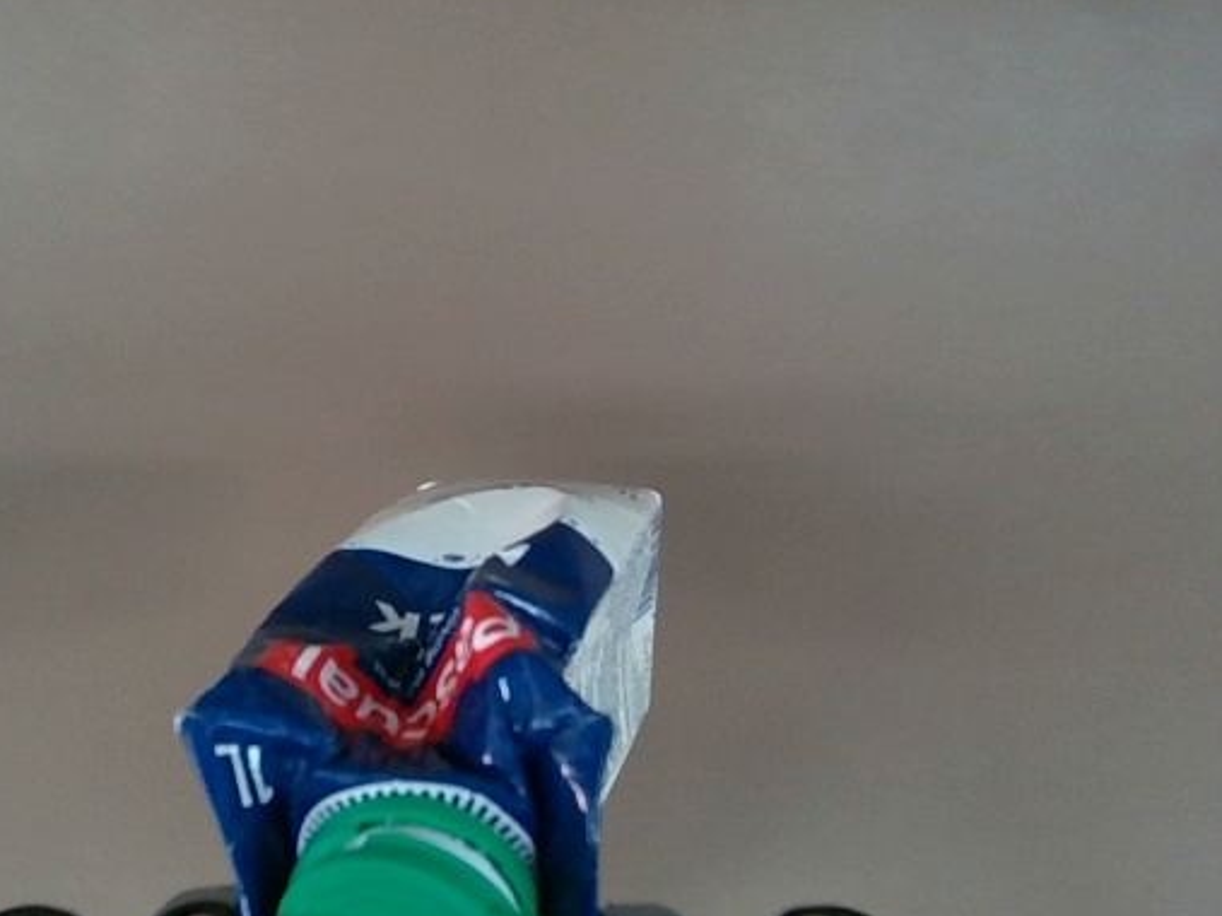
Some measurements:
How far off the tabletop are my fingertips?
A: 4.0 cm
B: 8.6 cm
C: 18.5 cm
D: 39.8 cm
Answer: D
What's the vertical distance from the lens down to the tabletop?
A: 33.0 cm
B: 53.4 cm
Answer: B
